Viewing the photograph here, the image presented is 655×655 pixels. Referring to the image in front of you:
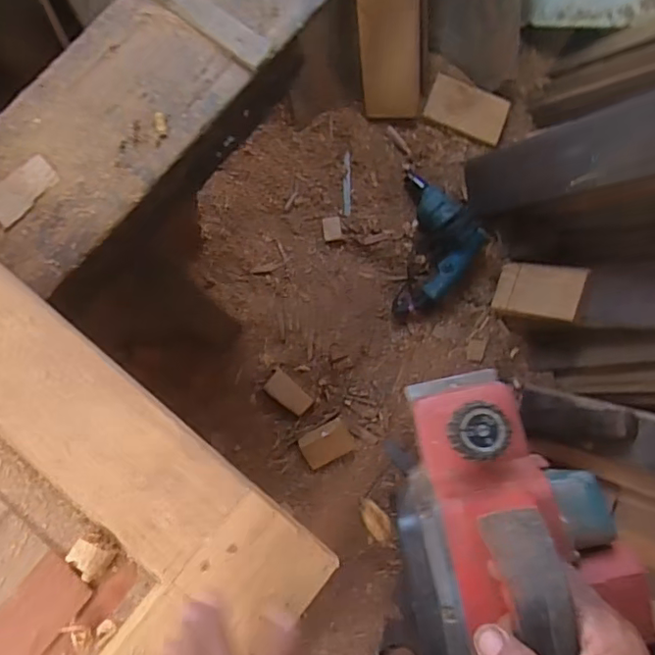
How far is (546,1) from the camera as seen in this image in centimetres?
111.9

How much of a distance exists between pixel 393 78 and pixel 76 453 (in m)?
0.907

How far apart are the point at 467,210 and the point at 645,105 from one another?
1.095 ft

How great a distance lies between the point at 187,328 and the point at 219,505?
0.671 m

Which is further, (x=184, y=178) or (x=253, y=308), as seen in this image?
(x=253, y=308)

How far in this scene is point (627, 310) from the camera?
0.964 metres

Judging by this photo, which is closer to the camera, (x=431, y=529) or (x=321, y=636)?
(x=431, y=529)

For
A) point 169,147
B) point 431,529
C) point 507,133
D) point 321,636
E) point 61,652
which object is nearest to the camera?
point 431,529

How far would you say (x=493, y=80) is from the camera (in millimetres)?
1136

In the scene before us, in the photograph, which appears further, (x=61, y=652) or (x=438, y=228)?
(x=438, y=228)

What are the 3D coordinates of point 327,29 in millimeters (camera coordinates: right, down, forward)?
(1, -544, 1038)

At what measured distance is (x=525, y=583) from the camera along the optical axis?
0.309 meters

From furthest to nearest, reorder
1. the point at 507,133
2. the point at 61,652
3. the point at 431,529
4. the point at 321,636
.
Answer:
1. the point at 507,133
2. the point at 321,636
3. the point at 61,652
4. the point at 431,529

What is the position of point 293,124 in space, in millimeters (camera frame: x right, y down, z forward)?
(-68, -407, 1134)

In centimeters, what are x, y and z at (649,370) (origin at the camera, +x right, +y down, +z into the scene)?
(54.6, 7.2, 96.2)

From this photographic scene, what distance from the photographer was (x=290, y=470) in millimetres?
1103

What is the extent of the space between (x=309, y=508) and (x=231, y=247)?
0.526 meters

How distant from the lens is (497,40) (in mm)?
1073

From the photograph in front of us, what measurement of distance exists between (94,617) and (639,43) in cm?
120.9

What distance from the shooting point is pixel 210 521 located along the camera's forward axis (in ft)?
1.521

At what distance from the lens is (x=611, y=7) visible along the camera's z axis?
3.489 feet

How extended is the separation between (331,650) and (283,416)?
0.440 meters

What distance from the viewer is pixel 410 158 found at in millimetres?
1152
